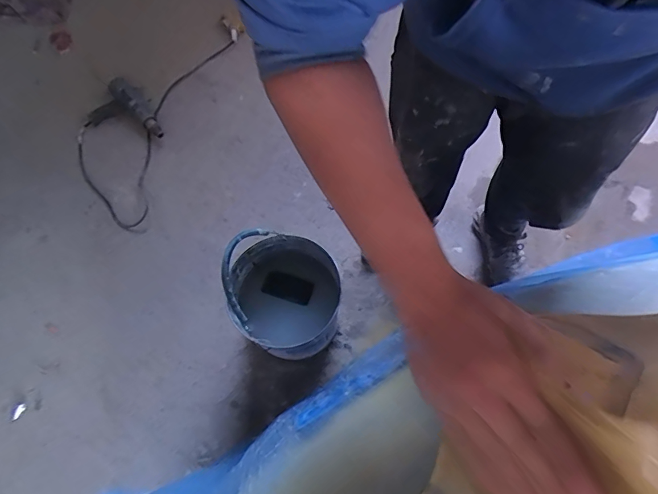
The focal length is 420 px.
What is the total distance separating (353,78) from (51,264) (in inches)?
54.86

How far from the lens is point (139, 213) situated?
1417 mm

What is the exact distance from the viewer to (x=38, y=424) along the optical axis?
120.6 cm

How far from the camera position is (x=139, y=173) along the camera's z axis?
1.46 m

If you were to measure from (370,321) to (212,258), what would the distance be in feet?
1.80

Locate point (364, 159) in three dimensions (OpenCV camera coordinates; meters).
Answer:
(0.030, -0.074, 0.359)

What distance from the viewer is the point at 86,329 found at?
4.308 ft

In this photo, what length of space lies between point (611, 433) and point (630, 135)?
0.59 metres

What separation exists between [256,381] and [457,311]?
1043 mm

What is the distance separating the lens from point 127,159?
147.8 centimetres

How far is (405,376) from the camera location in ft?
2.25

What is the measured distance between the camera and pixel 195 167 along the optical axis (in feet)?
4.89

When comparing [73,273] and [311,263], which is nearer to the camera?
[311,263]

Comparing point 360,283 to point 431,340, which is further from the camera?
point 360,283

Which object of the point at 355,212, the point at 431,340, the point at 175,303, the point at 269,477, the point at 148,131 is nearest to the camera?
the point at 431,340

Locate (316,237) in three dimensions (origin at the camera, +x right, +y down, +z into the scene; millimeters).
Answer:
(-41, -34, 1398)

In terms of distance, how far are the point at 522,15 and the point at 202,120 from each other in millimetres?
1353

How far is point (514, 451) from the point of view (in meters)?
0.28

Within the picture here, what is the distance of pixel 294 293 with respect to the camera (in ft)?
3.70

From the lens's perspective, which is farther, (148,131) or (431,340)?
(148,131)

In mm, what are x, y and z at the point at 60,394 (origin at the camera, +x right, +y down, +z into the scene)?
(-794, 436, 1238)

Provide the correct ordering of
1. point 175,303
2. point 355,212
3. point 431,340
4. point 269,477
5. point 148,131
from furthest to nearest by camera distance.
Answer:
point 148,131 > point 175,303 > point 269,477 > point 355,212 > point 431,340

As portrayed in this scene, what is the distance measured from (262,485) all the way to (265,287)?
547 millimetres
